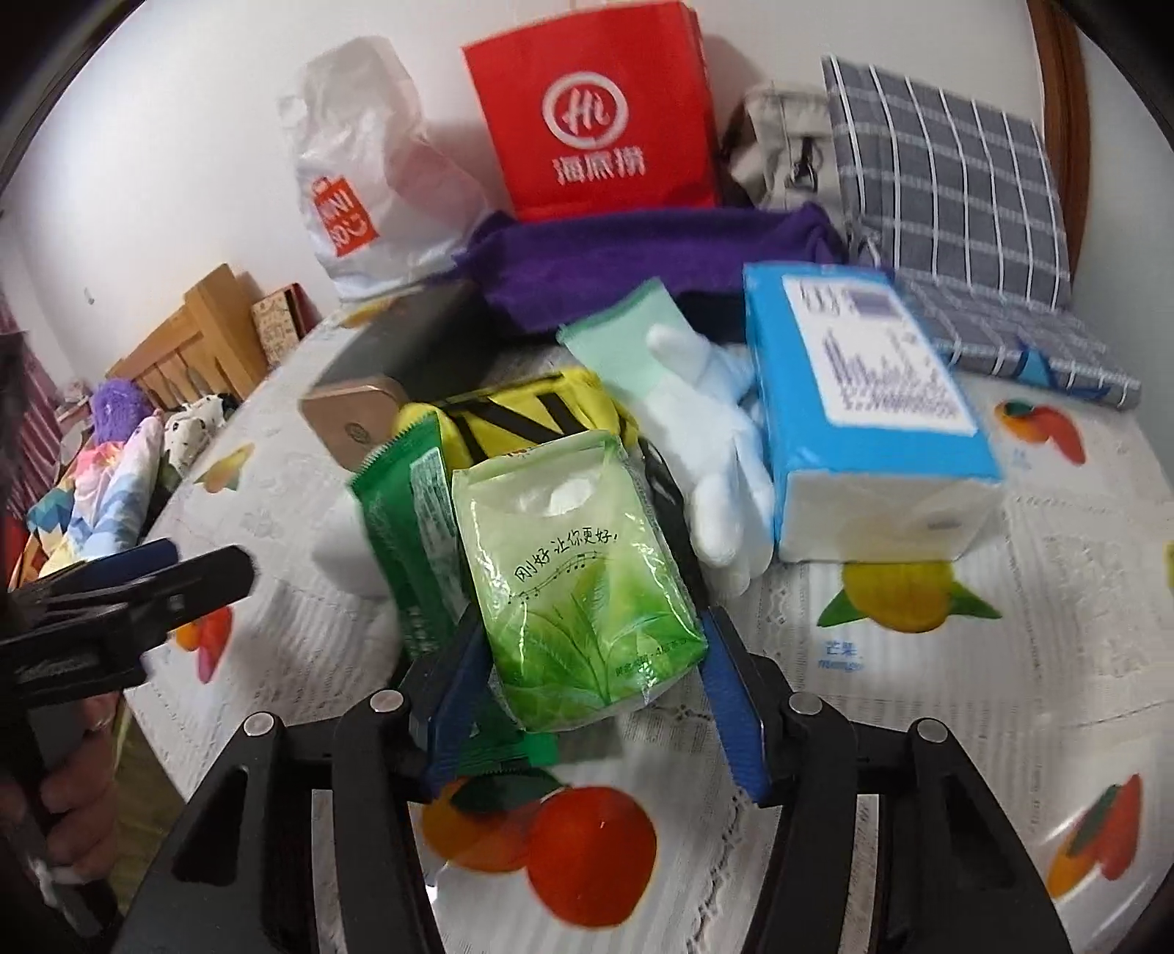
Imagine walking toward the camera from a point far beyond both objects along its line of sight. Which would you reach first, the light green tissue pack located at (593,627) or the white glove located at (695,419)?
The white glove
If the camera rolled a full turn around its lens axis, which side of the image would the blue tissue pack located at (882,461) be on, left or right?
Right
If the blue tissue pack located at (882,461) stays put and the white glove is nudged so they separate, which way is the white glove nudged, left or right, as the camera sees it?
Left
